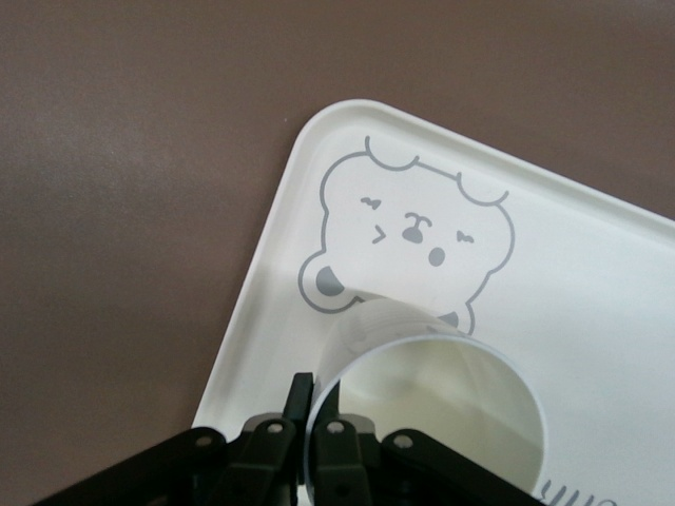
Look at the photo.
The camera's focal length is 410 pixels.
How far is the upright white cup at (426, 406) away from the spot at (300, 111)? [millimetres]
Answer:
160mm
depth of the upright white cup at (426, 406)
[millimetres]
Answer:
202mm
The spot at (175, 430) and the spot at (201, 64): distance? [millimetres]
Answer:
185mm
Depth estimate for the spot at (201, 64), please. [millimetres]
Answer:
202mm
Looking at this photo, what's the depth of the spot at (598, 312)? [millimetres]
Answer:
215mm
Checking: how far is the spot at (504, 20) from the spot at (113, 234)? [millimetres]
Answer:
227mm
